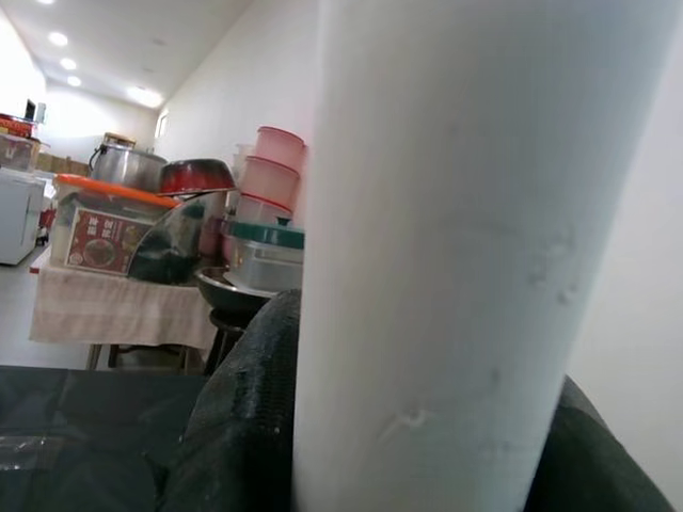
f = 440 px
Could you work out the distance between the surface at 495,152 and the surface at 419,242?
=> ~1.6cm
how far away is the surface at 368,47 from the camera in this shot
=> ~6.0cm
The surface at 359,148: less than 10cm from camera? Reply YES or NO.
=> YES
